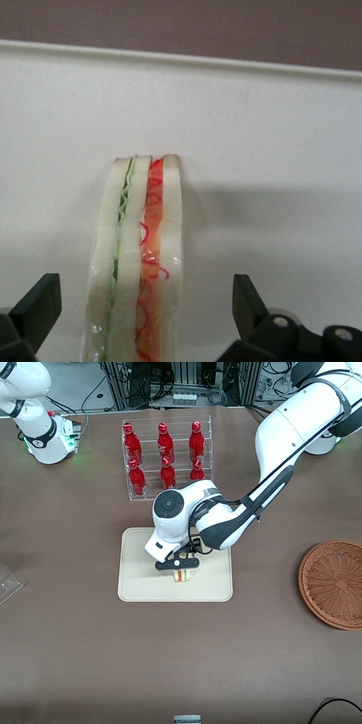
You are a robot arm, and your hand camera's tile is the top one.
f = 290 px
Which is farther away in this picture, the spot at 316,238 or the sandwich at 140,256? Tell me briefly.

It's the spot at 316,238.

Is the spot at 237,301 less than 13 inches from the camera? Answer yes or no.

Yes

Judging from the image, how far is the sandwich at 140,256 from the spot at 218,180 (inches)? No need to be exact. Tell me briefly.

About 4 inches, straight-line.

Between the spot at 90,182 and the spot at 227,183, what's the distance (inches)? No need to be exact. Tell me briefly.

4 inches or so.

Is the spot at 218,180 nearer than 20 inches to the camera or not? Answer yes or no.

Yes

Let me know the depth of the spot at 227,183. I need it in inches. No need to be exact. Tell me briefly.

Roughly 9 inches from the viewpoint.

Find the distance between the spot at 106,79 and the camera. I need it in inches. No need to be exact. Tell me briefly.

Close to 8 inches.

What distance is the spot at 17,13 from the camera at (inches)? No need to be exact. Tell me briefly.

I'd estimate 8 inches.

